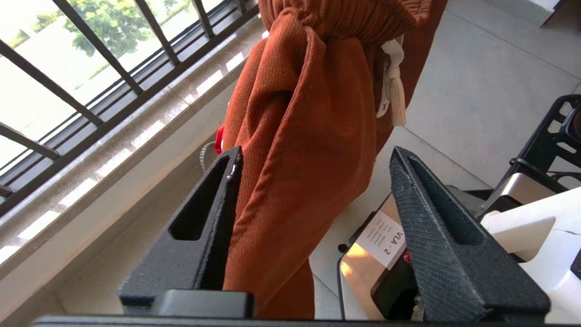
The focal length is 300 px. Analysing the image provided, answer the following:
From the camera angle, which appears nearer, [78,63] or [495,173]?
[78,63]

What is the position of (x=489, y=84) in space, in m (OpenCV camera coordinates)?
(0.751, -0.319, 1.089)

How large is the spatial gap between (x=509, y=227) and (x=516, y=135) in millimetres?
818

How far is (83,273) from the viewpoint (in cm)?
96.0

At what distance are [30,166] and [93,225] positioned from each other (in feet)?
0.763

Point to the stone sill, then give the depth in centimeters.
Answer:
(135, 131), 83.7 centimeters

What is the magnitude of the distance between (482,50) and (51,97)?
4.745 feet

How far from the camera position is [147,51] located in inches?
31.81

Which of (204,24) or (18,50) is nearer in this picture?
(18,50)

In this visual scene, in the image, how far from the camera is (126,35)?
73.6 centimetres

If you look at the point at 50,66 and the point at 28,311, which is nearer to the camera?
the point at 50,66

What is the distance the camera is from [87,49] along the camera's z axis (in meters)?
0.688

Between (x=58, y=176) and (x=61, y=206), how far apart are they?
82mm

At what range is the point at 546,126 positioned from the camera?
52.7 centimetres

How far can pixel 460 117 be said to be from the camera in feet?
3.430

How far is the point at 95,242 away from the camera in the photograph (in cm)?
93.7

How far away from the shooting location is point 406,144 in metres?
1.031

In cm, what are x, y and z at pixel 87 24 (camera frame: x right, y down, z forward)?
(-45.4, -32.7, 65.3)
